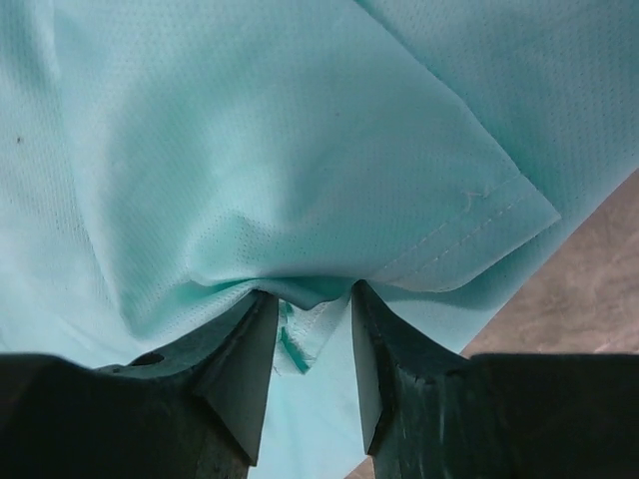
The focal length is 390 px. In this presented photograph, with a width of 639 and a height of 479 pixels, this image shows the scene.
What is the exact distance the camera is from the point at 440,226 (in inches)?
4.93

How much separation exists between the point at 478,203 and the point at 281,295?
0.234 feet

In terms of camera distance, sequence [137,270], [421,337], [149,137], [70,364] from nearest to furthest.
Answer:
[70,364], [421,337], [149,137], [137,270]

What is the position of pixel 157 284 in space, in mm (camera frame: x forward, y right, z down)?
(149, -65, 18)

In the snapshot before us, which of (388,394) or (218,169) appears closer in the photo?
(388,394)

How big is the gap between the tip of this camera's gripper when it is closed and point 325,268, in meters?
0.019

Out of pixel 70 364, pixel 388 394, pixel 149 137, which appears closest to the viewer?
pixel 70 364

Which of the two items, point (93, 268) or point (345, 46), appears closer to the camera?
point (345, 46)

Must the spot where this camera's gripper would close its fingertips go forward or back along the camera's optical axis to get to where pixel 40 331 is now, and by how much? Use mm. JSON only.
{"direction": "forward", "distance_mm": 33}

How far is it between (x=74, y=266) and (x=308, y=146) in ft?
0.367

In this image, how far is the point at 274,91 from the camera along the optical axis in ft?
0.350

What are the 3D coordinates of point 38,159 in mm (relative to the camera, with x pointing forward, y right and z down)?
(130, -96, -26)

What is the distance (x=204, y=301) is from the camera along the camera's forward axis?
14.6cm

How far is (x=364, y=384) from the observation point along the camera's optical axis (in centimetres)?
10.0

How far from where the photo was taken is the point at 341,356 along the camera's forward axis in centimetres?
17.1

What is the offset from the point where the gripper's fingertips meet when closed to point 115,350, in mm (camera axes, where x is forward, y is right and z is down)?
(29, -92, 33)

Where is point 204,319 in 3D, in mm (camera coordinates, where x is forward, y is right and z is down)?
(148, -46, 31)

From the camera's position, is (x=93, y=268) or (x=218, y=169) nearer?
(x=218, y=169)

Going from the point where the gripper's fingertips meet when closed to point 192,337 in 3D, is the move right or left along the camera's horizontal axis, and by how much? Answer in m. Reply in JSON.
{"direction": "left", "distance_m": 0.025}

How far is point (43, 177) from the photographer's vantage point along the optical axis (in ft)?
0.438

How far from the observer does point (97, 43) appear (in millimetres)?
105

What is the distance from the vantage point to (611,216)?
0.123 metres

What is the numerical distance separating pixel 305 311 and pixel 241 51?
95mm

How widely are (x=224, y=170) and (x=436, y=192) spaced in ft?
0.218

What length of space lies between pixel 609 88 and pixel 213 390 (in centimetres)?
11.9

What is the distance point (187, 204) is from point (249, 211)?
0.023 m

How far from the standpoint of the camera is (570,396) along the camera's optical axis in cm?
3.1
